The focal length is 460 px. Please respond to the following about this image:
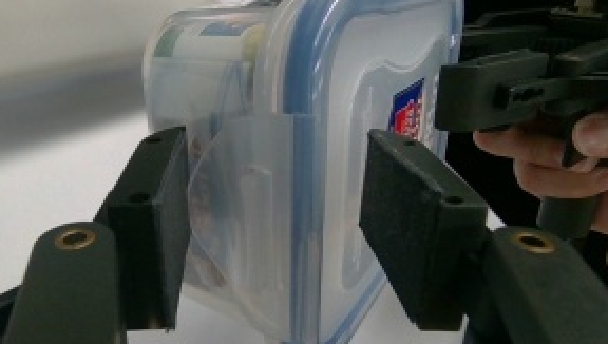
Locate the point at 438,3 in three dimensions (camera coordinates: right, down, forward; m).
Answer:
(0.048, -0.061, 0.173)

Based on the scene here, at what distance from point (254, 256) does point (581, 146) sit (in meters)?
0.148

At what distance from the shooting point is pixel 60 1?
0.981 feet

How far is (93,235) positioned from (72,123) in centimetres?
21.1

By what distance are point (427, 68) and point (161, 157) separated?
118 millimetres

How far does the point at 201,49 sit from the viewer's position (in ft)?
0.395

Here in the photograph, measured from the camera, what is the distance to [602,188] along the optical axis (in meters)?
0.236

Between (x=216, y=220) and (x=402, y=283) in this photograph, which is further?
(x=216, y=220)

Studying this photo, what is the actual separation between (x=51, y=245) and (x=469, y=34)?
0.670 feet

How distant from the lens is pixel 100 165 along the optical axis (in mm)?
247

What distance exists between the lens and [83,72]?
0.278 meters

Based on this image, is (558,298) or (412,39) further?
(412,39)

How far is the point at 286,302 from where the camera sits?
4.72 inches

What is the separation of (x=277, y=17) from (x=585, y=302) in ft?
0.254

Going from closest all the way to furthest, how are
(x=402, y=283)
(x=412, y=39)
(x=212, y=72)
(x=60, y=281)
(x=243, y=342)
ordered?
(x=60, y=281) → (x=402, y=283) → (x=212, y=72) → (x=412, y=39) → (x=243, y=342)

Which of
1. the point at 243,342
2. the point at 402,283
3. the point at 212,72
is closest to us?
the point at 402,283

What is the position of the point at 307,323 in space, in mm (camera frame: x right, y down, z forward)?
(1, 41, 123)

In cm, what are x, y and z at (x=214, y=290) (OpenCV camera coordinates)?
(-2.8, 3.6, 13.8)

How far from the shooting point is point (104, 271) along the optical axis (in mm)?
64

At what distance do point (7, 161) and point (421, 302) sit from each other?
0.709 ft

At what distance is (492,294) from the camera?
0.076 meters

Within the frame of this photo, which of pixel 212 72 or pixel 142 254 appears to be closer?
pixel 142 254

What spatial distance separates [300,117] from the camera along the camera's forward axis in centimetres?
10.1
